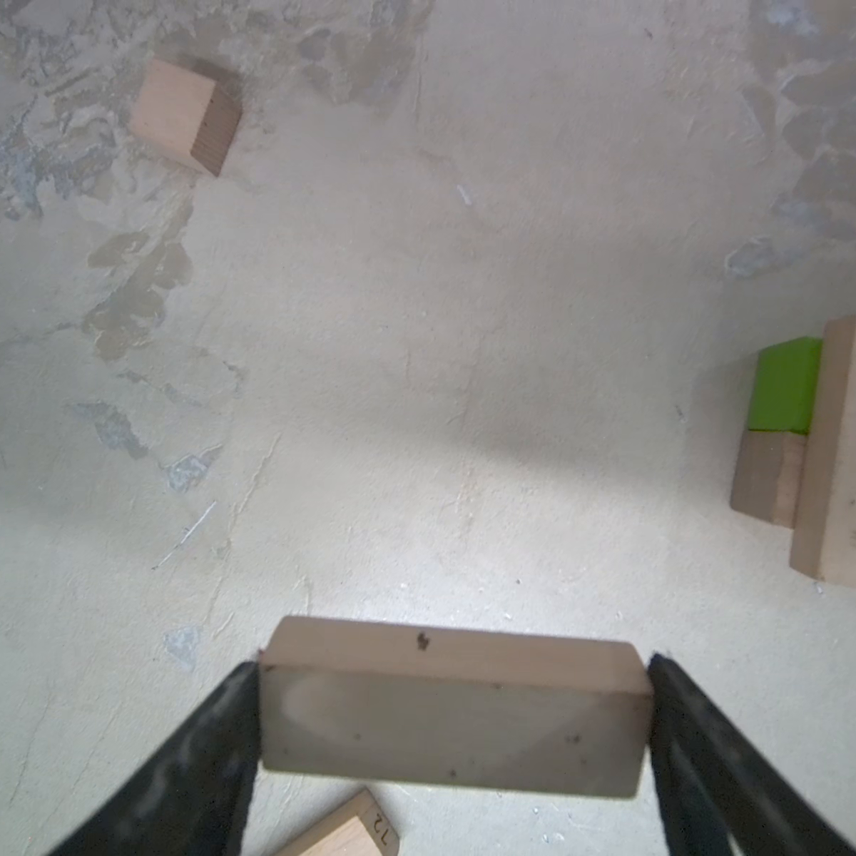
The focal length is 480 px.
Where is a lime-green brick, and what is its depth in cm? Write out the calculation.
Pixel: (787, 364)
Opposite edges: (777, 430), (791, 339)
Span in pixels = √((791 − 777)² + (430 − 339)²) = 92 px
Real span ≈ 3.0 cm
Distance = focal length × real span ÷ span in pixels = 480 × 3.0 ÷ 92 = 15.7 cm
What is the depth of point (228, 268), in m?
0.207
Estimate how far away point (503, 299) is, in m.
0.196
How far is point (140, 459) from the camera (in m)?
0.211
